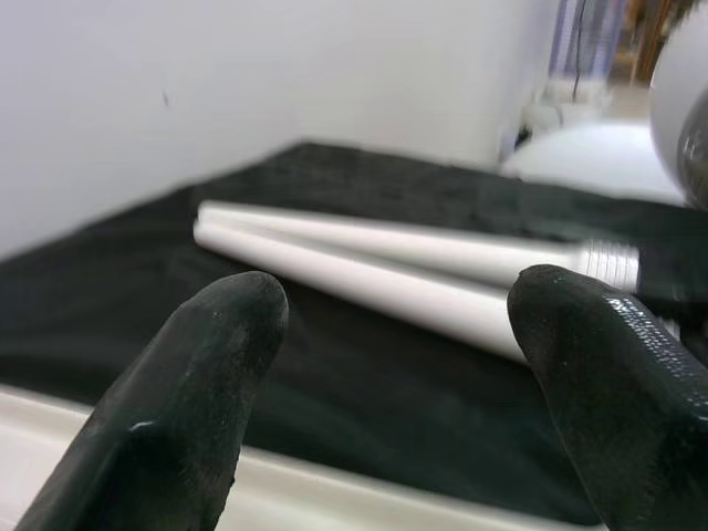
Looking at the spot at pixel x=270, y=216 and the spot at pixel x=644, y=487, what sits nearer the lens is the spot at pixel x=644, y=487.
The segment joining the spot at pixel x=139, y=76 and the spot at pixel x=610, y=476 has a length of 49.6 centimeters.
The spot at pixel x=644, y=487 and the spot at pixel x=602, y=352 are 1.9 centimeters apart.
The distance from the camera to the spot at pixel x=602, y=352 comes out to 6.9 centimeters.
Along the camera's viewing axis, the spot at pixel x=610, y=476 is 6.7 centimeters out.
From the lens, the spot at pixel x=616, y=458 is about 6.5 centimeters away.
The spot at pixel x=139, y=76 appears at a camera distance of 43.6 centimeters.
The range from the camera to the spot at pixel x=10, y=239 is 37.8 centimeters.
